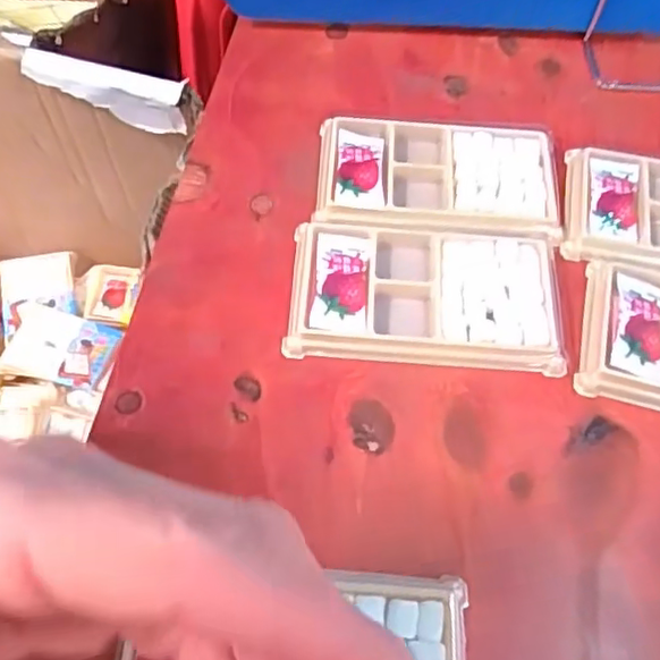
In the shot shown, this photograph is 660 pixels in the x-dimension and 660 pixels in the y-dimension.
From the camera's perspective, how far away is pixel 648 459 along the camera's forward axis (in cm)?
31.4

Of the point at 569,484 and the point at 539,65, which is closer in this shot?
the point at 569,484

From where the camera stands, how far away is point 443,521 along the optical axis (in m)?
0.295

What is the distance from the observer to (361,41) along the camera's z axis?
1.511 ft

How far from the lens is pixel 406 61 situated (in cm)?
45.4

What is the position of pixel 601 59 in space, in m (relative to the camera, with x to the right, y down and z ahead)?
(0.185, -0.184, 0.455)

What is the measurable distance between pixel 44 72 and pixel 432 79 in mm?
308

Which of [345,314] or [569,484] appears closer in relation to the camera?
[569,484]

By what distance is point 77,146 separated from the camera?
626 millimetres

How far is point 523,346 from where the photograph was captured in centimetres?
32.7

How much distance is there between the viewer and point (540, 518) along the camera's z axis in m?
0.296

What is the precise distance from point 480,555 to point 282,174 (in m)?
0.234

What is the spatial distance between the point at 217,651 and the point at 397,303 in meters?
0.237

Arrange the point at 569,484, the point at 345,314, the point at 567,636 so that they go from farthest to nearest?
the point at 345,314, the point at 569,484, the point at 567,636

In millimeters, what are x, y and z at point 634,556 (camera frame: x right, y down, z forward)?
(131, 97, 288)

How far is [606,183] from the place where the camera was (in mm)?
384

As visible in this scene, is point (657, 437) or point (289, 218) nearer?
point (657, 437)

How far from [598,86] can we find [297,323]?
276 millimetres

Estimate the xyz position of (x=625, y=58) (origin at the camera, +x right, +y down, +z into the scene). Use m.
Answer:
(0.203, -0.187, 0.461)

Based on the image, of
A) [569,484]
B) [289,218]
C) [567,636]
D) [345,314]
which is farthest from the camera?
[289,218]

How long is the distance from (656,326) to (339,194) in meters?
0.179

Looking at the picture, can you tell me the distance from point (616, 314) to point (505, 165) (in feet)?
0.365

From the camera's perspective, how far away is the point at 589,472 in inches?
12.15
